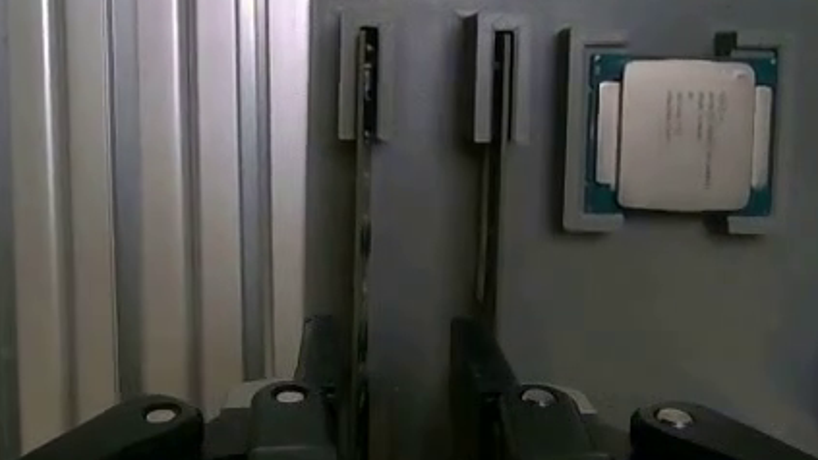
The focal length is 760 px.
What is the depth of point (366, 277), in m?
0.228
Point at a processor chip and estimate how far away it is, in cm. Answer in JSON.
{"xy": [687, 109], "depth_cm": 21.1}
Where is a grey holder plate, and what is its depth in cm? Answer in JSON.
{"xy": [660, 308], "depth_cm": 22.8}
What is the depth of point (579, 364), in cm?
22.9
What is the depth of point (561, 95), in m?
0.223
